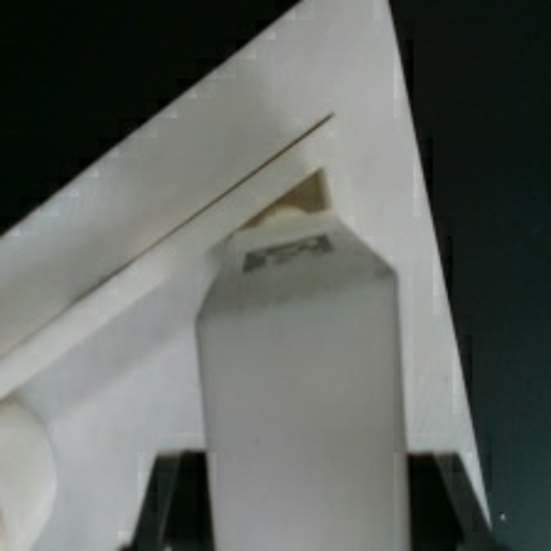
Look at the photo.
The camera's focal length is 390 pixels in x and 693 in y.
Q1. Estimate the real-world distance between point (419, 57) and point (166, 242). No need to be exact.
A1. Somewhere around 4 inches.

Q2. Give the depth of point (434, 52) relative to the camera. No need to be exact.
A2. About 5 inches.

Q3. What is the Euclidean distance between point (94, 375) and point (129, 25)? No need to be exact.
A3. Close to 3 inches.

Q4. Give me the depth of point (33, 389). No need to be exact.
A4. Maybe 6 inches.

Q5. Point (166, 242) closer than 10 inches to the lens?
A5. yes

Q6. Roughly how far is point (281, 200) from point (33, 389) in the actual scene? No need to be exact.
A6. Straight line: 4 inches.

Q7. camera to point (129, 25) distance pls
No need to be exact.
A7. Close to 6 inches.

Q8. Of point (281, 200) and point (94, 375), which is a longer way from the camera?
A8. Point (94, 375) is further away.

